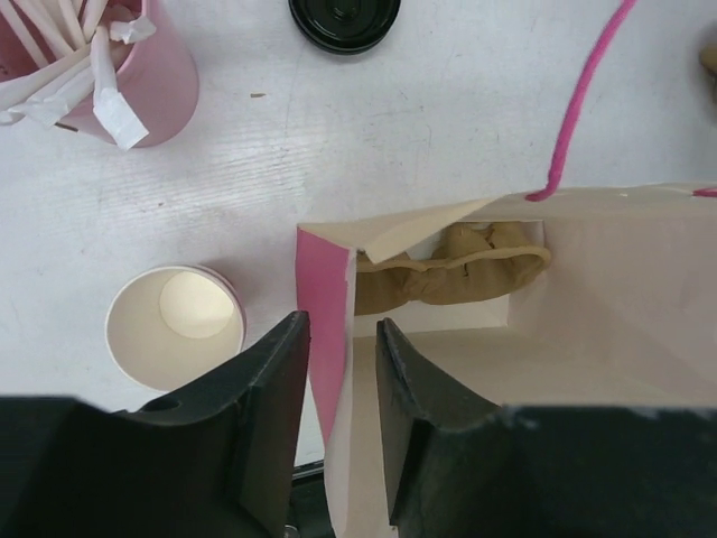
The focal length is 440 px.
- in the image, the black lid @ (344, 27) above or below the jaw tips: above
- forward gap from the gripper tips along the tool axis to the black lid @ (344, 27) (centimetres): 30.4
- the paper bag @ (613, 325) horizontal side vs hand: right
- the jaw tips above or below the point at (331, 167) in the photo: below
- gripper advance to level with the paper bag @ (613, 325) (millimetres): 81
